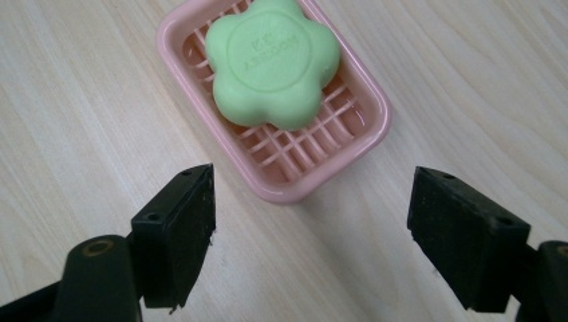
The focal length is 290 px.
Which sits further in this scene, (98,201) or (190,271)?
(98,201)

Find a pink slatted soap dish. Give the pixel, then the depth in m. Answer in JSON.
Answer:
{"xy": [347, 144], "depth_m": 0.154}

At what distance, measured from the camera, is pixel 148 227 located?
64 millimetres

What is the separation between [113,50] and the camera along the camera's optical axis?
19.0cm

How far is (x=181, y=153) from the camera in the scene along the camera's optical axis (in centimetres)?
18.1

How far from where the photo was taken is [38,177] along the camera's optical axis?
0.182 meters

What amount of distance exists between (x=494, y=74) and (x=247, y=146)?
6.35 inches

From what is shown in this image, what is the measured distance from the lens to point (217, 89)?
13.5 cm

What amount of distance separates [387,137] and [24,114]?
23.2 centimetres

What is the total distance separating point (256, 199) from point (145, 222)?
11.5cm

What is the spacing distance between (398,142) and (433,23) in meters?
0.082

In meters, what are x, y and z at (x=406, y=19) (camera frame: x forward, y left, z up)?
(0.187, -0.079, 0.091)

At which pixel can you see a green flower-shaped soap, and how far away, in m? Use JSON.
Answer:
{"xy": [271, 62], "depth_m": 0.131}

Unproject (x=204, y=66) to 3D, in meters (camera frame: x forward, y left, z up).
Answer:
(0.164, 0.045, 0.053)

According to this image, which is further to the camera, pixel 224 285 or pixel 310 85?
pixel 224 285

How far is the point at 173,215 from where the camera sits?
0.068m

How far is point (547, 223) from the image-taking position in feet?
0.563

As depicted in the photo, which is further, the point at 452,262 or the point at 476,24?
the point at 476,24

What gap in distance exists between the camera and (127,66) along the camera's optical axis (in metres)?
0.188
